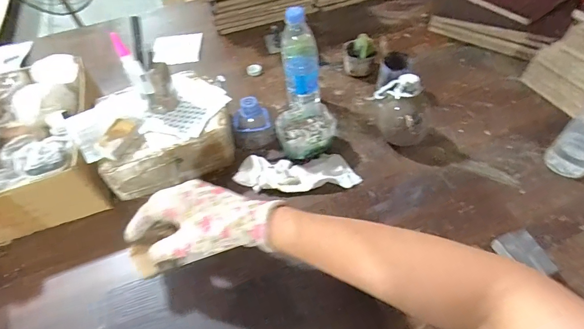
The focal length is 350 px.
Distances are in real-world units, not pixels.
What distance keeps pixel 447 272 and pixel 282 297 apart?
0.19 metres

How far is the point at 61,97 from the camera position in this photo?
0.61 meters

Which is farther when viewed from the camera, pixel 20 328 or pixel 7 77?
pixel 7 77

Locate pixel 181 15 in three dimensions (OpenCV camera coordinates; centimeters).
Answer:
(-32.7, -44.0, 103.6)

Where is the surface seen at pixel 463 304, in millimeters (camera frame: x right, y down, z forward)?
(133, 108, 270)

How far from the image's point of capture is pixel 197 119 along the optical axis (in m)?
0.61

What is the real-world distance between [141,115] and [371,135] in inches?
17.12

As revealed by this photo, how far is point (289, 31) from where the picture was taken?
24.49 inches

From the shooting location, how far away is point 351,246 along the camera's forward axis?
0.31 m

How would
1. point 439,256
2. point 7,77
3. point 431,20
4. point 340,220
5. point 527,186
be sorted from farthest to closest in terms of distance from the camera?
point 431,20 → point 7,77 → point 527,186 → point 340,220 → point 439,256

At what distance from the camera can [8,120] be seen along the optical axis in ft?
2.03

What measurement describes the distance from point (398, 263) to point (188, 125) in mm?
439

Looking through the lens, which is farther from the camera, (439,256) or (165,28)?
(165,28)

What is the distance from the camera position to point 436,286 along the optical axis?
0.28 m

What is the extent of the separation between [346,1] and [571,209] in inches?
28.19

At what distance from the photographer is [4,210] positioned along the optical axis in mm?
537

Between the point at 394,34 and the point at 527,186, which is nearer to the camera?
the point at 527,186

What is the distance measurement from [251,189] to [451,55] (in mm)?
625

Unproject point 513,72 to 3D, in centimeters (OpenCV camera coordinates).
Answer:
(51.6, -21.5, 81.3)

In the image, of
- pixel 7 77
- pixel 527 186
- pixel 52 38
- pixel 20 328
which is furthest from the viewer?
pixel 52 38

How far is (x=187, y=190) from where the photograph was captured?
34.0cm

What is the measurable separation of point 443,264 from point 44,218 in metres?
0.62

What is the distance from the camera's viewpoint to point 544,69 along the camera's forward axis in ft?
2.41
